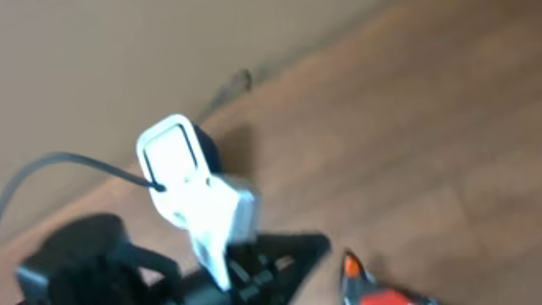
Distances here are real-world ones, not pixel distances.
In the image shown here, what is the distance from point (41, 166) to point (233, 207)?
556mm

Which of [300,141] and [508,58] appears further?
[300,141]

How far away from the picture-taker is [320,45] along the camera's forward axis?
0.771 metres

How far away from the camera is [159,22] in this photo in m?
0.695

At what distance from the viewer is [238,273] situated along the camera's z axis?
398 millimetres

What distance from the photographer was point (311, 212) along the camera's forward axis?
0.649 meters

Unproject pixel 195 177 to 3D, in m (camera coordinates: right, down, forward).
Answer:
(-0.094, 0.032, 0.690)

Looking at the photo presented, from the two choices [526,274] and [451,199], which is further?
[451,199]

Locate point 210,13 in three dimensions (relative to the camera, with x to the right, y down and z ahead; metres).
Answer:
(-0.079, -0.183, 0.703)

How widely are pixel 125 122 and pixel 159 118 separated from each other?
5.1 centimetres

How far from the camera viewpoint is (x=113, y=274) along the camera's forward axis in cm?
35.3

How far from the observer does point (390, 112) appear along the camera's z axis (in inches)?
25.73

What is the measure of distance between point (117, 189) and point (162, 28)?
28.8 cm

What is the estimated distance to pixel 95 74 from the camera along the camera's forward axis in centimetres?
73.7

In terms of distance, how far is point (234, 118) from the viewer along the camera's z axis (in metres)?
0.791

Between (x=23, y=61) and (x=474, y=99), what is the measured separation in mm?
562

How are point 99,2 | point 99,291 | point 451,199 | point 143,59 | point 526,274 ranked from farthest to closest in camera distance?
1. point 143,59
2. point 99,2
3. point 451,199
4. point 526,274
5. point 99,291

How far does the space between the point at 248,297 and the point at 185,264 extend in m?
0.351

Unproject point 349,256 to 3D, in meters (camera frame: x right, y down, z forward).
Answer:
(0.084, 0.110, 0.563)

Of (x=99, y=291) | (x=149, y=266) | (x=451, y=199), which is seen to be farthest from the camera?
(x=451, y=199)

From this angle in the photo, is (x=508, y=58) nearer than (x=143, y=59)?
Yes

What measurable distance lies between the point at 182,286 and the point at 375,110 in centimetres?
36.3

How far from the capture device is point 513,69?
59.0 cm
